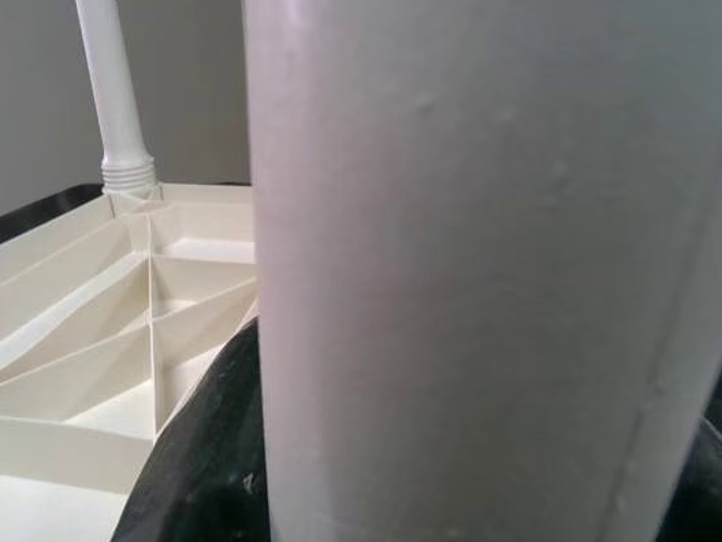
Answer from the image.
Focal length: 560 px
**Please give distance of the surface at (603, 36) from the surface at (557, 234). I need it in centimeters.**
Around 1.6 cm

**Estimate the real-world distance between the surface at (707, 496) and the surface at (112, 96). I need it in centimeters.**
Around 51.6 cm

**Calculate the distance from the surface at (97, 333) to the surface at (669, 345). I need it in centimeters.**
Around 32.9 cm

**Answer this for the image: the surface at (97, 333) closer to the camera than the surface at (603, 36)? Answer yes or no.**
No

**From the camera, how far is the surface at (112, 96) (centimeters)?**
Around 47.5 cm

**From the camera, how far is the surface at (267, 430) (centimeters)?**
Around 6.1 cm

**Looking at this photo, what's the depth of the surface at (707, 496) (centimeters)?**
Around 6.2 cm

